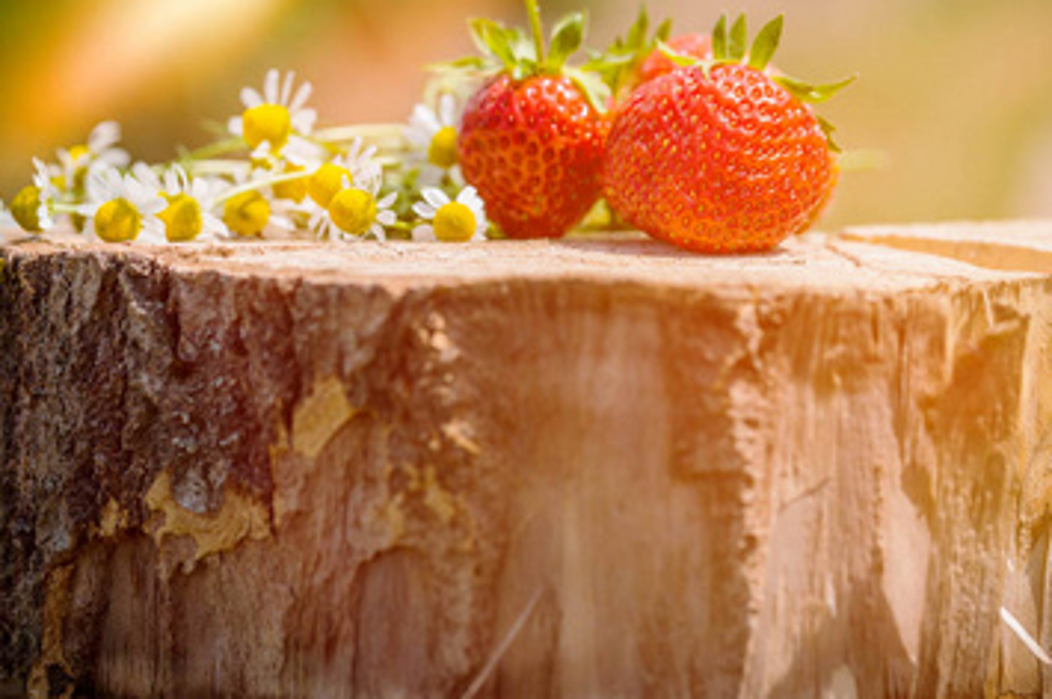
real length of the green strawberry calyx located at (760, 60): 33 mm
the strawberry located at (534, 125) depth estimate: 417 mm
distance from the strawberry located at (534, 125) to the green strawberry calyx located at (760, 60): 46 mm
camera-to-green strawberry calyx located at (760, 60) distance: 402 mm
